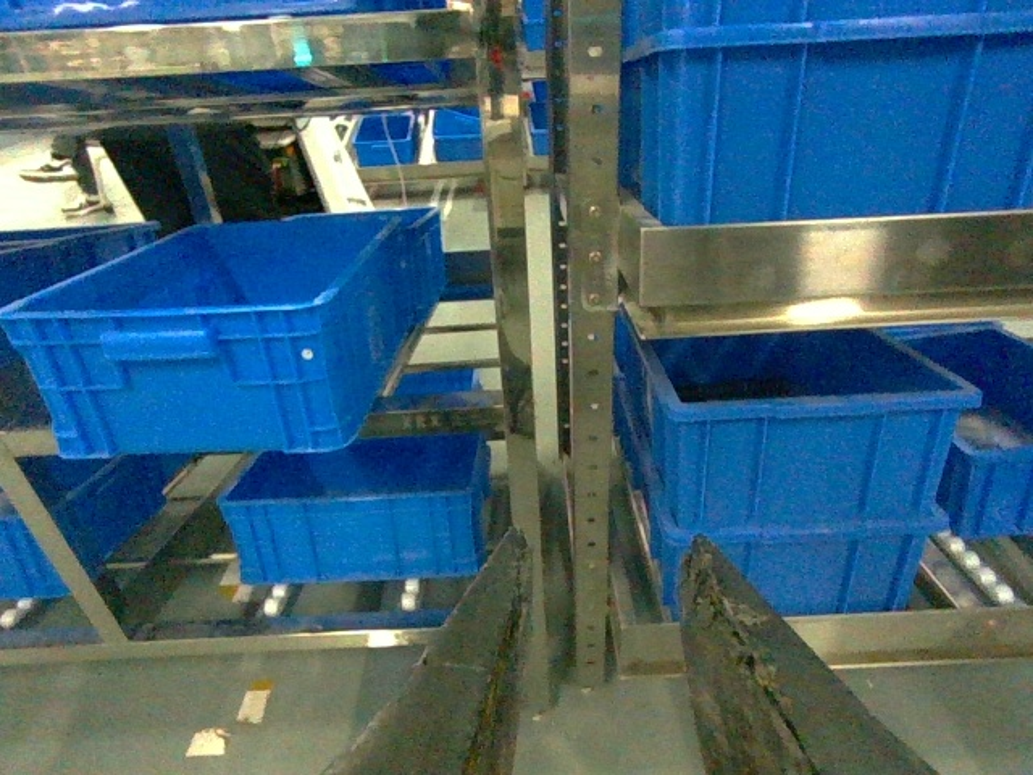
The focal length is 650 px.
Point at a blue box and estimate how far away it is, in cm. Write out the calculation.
Position in the image: (378, 509)
Opposite edges: (225, 516), (483, 504)
Apparent size = √((483 - 225)² + (516 - 504)²) = 258 px
Actual size ≈ 41.5 cm
Distance from the camera = focal length · actual size / apparent size = 650 · 41.5 / 258 = 104.6 cm
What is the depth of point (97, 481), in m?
1.14
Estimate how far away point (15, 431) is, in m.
0.78
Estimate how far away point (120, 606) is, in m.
0.99
